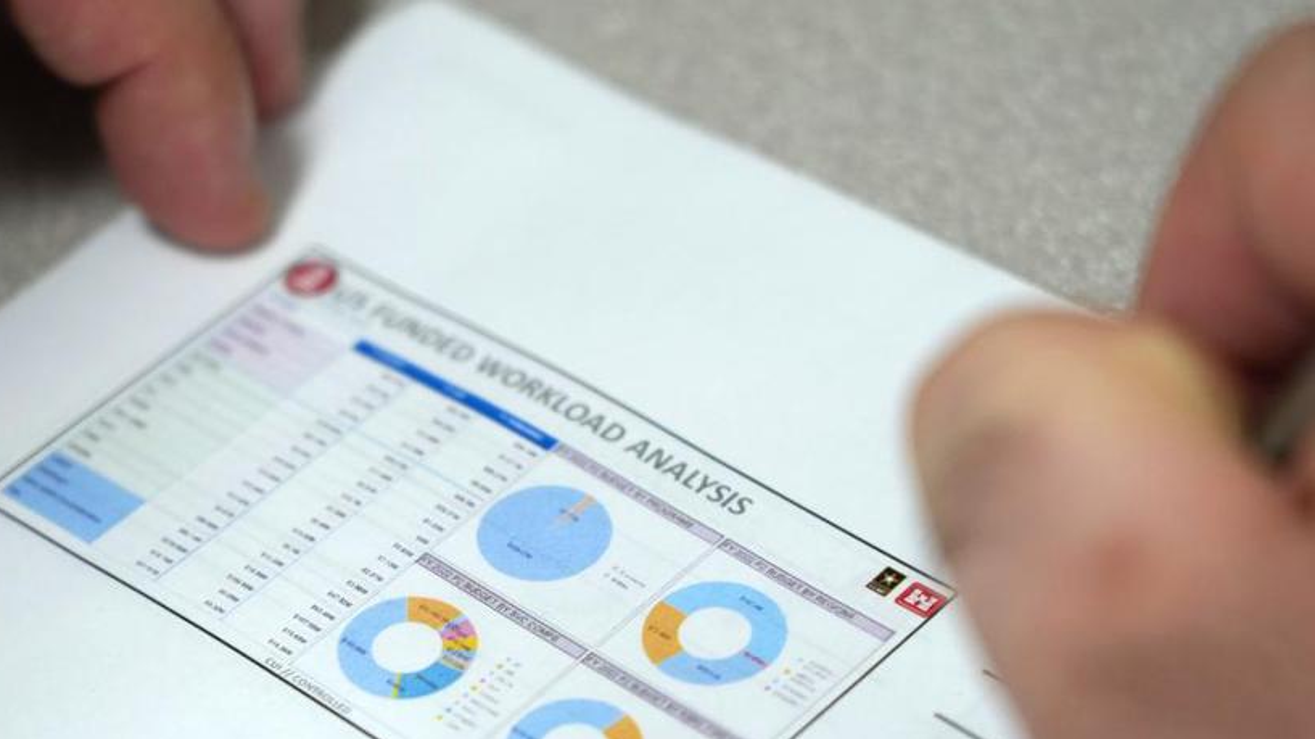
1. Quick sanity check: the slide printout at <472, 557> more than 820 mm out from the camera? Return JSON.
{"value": false}
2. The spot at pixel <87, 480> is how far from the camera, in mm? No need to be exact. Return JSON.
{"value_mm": 346}
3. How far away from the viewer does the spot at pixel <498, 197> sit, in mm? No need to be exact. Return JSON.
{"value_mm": 376}
